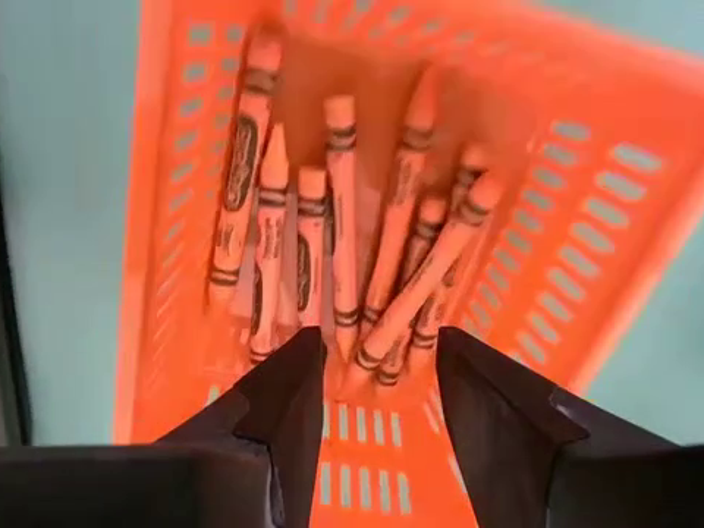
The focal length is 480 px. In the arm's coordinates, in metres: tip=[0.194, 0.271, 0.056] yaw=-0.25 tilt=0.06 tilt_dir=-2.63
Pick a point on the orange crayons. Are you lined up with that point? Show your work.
Orange crayons: pixel (345, 235)
Going straight down, the gripper lands at: (375, 267)
Gap right in the image ≈ -0.010 m
Gap up in the image ≈ 0.013 m
Image right, in the arm's axes = (cos(yaw), sin(yaw)) = (cos(-0.25), sin(-0.25)) = (0.969, -0.247)
Image up, in the arm's axes = (-sin(yaw), cos(yaw)) = (0.247, 0.969)
Move = gap right × image right + gap up × image up = -0.010 × (0.969, -0.247) + 0.013 × (0.247, 0.969) = (-0.006, 0.015) m
Goal = tip + move = (0.194, 0.271) + (-0.006, 0.015) = (0.188, 0.286) m
Distance to move = √((-0.006)² + 0.015²) = 0.016 m
Lined up (within 0.02 m)? 0.016 < 0.02, so yes
